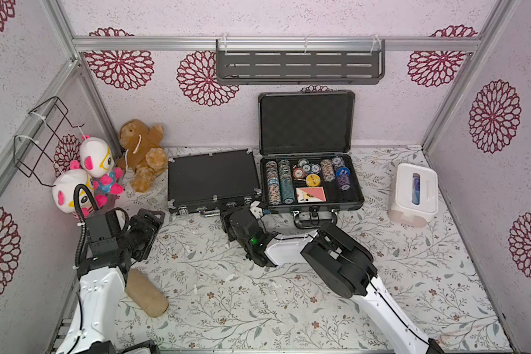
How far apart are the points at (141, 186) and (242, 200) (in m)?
0.322
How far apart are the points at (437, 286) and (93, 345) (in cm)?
86.3
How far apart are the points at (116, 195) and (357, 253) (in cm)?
83.1
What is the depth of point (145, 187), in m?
1.029
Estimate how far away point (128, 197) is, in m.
1.095
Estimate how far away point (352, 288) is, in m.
0.606
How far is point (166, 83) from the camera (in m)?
1.070
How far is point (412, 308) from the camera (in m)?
0.861
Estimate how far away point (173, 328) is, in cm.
83.1
